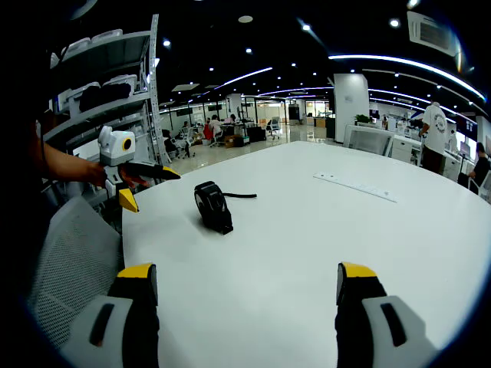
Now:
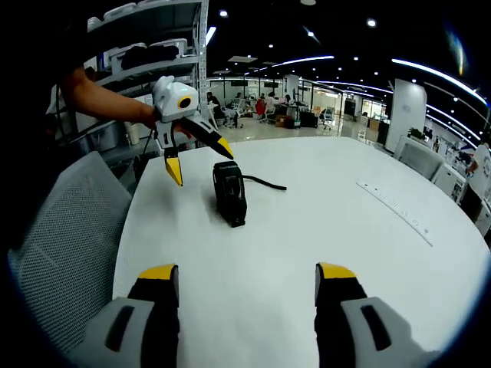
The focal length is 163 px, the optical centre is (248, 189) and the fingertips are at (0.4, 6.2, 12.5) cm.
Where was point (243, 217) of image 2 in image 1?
[230, 224]
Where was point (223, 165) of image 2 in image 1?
[203, 186]
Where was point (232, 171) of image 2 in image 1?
[212, 188]
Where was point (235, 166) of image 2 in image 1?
[214, 184]
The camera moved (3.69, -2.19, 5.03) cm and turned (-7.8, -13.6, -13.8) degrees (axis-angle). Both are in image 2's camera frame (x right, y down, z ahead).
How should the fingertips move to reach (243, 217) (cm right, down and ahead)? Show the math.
In image 1: (230, 224)
Lens distortion: small
Without the rotation = (230, 224) rotated by (7.8, 13.6, 13.8) degrees = (263, 201)
Disparity in x = 263 - 243 = 20 px
Pixels from centre = 263 - 248 = 15 px
Depth = (focal length * move right - pixels from centre * move ahead) / disparity = (163 * 3.69 - 15 * 5.03) / 20 = (601.47 - 75.45) / 20 = 526.02 / 20 = 26.3 cm
Right of the camera = (x - centre x) * depth / focal length = (243 - 248) * 26.3 / 163 = -0.8 cm
Down from the camera = (y - centre y) * depth / focal length = (217 - 189) * 26.3 / 163 = 4.5 cm
Offset = (right, down, depth) - fingertips = (-0.8, 4.5, 26.3) - (0.4, 6.2, 12.5) = (-1.2, -1.7, 13.8) cm
Would closing now pinch that exact spot? no
